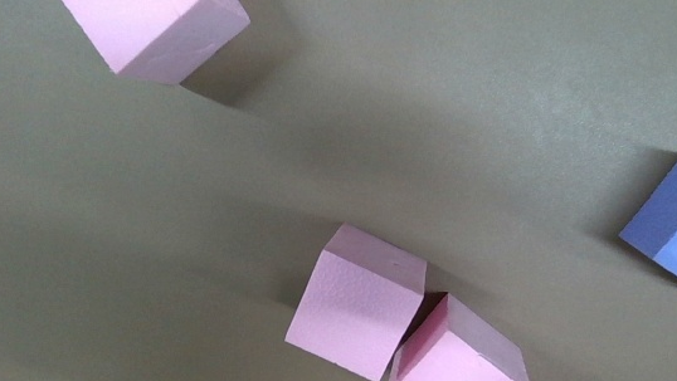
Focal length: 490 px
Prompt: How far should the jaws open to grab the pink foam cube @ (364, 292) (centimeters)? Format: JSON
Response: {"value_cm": 5.8}

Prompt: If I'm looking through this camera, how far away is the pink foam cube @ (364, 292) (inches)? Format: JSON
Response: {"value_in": 10.2}

